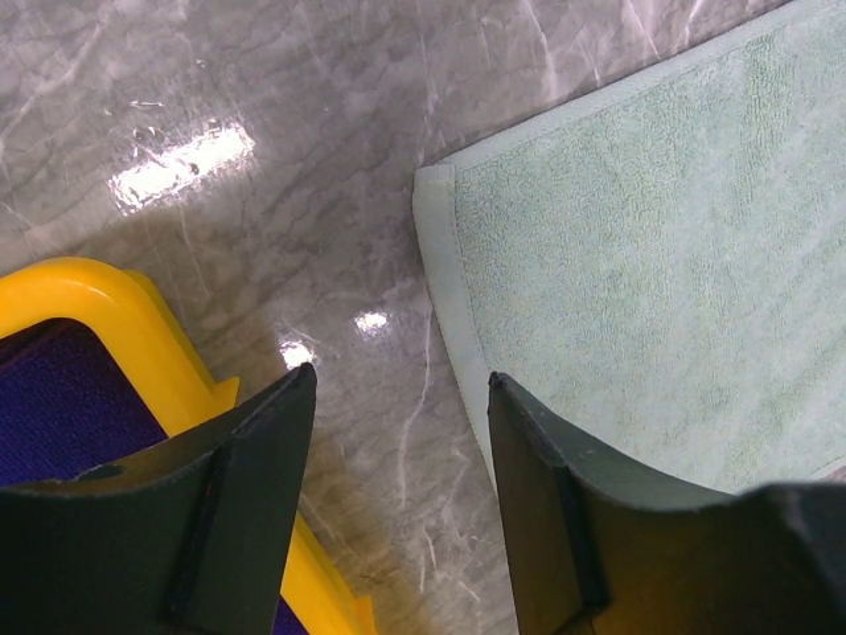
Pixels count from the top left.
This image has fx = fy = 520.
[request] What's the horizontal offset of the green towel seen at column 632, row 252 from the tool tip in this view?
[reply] Right 95mm
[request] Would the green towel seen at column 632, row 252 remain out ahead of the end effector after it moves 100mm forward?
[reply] No
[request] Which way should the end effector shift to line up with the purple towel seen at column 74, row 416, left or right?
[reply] Left
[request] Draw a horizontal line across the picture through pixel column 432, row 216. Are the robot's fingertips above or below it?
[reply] Below
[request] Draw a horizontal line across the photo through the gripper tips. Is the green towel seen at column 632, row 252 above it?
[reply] Yes
